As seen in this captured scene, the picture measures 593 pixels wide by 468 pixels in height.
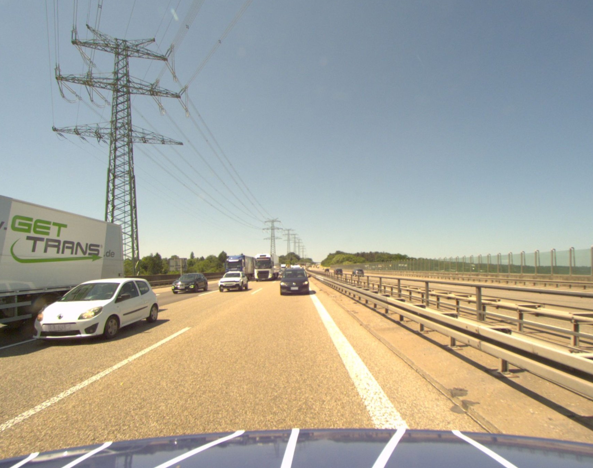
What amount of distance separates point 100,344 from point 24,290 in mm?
2847

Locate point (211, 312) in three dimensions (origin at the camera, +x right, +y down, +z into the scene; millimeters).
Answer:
(-3520, 3251, 12549)

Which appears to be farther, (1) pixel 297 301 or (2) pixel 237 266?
(2) pixel 237 266

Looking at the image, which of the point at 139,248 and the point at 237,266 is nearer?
the point at 237,266

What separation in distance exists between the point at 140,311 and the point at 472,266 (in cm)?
4512

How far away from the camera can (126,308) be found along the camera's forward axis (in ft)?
27.0

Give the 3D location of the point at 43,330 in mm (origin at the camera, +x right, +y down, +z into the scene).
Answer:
(-5633, 2135, 6716)

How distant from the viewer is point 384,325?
26.5 ft

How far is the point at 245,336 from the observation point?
302 inches

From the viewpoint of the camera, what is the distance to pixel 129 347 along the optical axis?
6990 mm

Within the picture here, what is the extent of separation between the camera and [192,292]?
25.3 meters

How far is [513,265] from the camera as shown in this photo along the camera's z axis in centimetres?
3532

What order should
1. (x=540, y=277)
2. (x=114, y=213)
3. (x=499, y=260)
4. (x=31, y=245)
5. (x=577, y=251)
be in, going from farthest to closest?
(x=114, y=213) → (x=499, y=260) → (x=540, y=277) → (x=577, y=251) → (x=31, y=245)

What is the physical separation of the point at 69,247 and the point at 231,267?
35082mm

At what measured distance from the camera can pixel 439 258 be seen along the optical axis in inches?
2105

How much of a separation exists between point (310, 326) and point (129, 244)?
73.2 metres

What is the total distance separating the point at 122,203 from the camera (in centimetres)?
7661

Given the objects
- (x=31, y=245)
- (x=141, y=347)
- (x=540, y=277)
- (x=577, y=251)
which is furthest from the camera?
(x=540, y=277)

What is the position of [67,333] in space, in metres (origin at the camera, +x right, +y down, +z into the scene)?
(-5.09, 2.22, 6.70)

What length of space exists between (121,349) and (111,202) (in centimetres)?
7608

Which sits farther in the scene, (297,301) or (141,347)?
(297,301)

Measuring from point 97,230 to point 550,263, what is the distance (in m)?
36.4

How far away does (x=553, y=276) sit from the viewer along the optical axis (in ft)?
95.9
